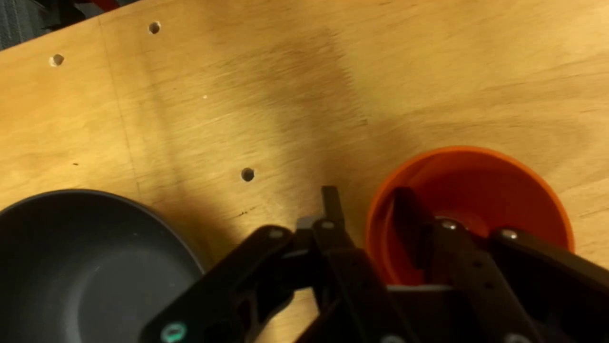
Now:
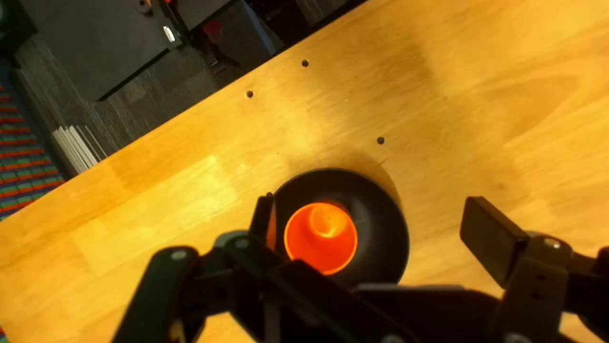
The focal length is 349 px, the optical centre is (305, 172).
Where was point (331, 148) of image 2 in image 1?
[165, 172]
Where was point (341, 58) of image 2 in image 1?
[211, 30]
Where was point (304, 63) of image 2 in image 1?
[153, 27]
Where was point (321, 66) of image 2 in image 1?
[178, 37]
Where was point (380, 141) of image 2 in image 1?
[247, 175]
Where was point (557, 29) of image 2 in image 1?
[556, 44]
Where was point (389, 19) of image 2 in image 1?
out of view
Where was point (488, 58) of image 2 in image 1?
[441, 71]
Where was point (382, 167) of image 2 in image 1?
[241, 223]
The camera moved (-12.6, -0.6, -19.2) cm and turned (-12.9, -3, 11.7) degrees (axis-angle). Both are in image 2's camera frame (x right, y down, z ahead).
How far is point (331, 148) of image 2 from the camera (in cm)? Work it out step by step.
In image 1: (165, 172)
Lens distortion: small
Without the rotation = (165, 172) rotated by (12.9, 3, -11.7) degrees = (179, 120)
Disparity in x = 179 - 331 = -152 px
Pixels from centre = 179 - 305 = -126 px
Depth = (focal length * move right - pixels from centre * move ahead) / disparity = (349 * (-12.6) - (-126) * (-19.2)) / (-152) = (-4397.4 - 2419.2) / (-152) = -6816.6 / (-152) = 44.8 cm
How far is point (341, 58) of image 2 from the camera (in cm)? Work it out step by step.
In image 1: (211, 30)
Lens distortion: small
Without the rotation = (211, 30) rotated by (12.9, 3, -11.7) degrees = (182, -45)
Disparity in x = 182 - 341 = -159 px
Pixels from centre = 182 - 305 = -123 px
Depth = (focal length * move right - pixels from centre * move ahead) / disparity = (349 * (-12.6) - (-123) * (-19.2)) / (-159) = (-4397.4 - 2361.6) / (-159) = -6759 / (-159) = 42.5 cm
